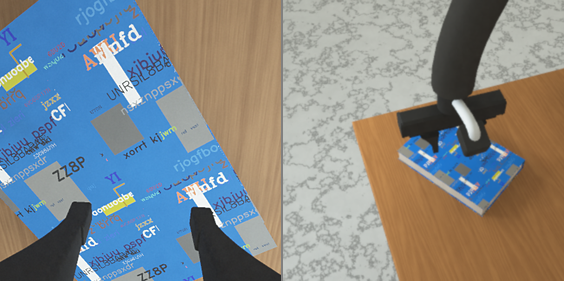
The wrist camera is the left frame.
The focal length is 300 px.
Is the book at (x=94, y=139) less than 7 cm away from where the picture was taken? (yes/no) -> No
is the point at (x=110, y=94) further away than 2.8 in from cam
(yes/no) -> Yes
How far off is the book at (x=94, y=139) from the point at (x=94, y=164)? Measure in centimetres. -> The distance from the point at (x=94, y=164) to the book at (x=94, y=139) is 1.5 cm.
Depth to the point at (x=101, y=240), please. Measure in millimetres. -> Relative to the camera, the point at (x=101, y=240) sits at a depth of 179 mm.
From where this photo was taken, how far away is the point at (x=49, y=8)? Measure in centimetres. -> Relative to the camera, the point at (x=49, y=8) sits at a depth of 13.0 cm.
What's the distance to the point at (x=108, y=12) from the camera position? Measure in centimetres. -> Relative to the camera, the point at (x=108, y=12) sits at a depth of 13.0 cm.
